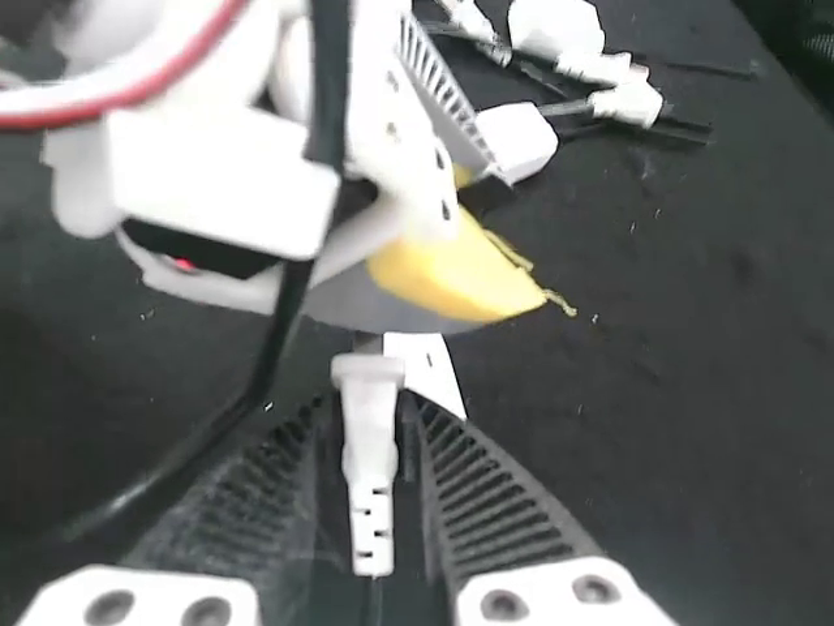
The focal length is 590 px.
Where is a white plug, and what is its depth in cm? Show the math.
Position in the image: (519, 136)
Opposite edges: (504, 106), (538, 171)
Apparent span = √((538 − 504)² + (171 − 106)²) = 73 px
Physical span ≈ 3.3 cm
Depth = focal length × physical span / apparent span = 590 × 3.3 / 73 = 26.7 cm
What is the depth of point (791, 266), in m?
0.309
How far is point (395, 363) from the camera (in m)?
0.118
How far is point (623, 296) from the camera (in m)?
0.273
